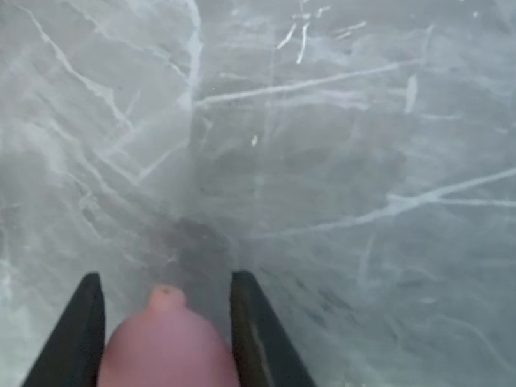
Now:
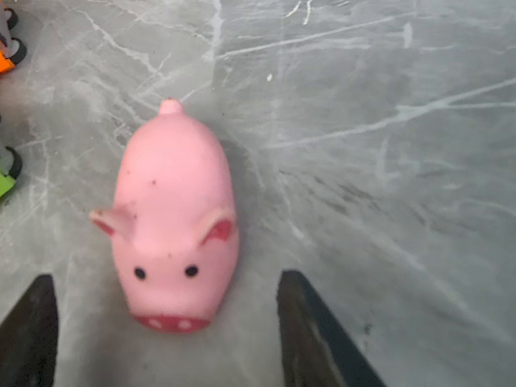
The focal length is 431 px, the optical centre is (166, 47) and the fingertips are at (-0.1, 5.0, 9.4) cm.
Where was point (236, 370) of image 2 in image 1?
out of view
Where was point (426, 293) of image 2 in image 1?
out of view
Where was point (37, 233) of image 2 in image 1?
[4, 330]
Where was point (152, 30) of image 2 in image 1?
[116, 52]
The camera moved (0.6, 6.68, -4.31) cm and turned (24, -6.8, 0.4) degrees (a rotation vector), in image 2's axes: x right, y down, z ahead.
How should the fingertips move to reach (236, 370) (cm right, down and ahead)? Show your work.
In image 1: out of view, so can't triangulate
Estimated depth ≈ 9.7 cm
Right of the camera ≈ 1.6 cm
Down from the camera ≈ 6.8 cm
From the fingertips = (right, down, depth) - fingertips = (1.6, 6.8, 9.7) - (-0.1, 5.0, 9.4) = (1.7, 1.8, 0.3) cm
Between the fingers? maybe
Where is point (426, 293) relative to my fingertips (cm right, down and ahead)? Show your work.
In image 1: out of view, so can't triangulate
Estimated depth ≈ 9.9 cm
Right of the camera ≈ 6.0 cm
Down from the camera ≈ 5.3 cm
From the fingertips = (right, down, depth) - fingertips = (6.0, 5.3, 9.9) - (-0.1, 5.0, 9.4) = (6.1, 0.3, 0.5) cm
Between the fingers? no
